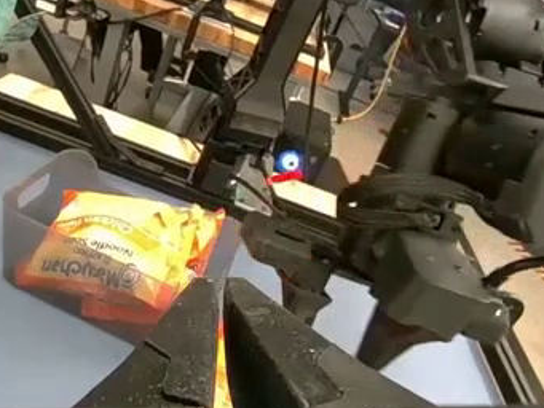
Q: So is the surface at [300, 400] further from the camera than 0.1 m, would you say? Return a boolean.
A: False
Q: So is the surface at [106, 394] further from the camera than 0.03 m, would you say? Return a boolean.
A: True
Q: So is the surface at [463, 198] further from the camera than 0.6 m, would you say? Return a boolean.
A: False
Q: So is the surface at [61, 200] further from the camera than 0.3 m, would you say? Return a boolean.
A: True
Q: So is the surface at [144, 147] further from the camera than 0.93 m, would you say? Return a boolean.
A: False
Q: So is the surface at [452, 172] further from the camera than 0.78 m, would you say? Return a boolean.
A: False
